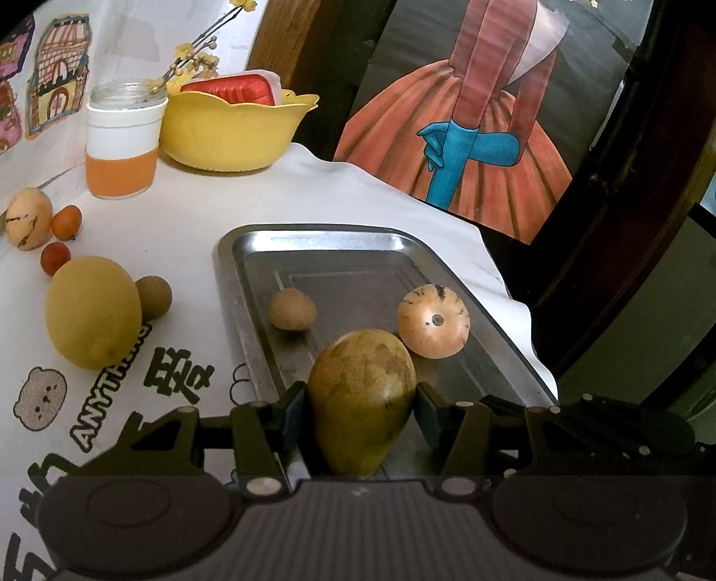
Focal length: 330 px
<question>Edge to edge, how wide is the small tan ball-shaped fruit at (433, 317)?</question>
<answer>roughly 0.050 m</answer>
<question>distance the small tan ball-shaped fruit at (433, 317) and the dull yellow-green oval fruit at (93, 307)</question>
<answer>roughly 0.197 m</answer>
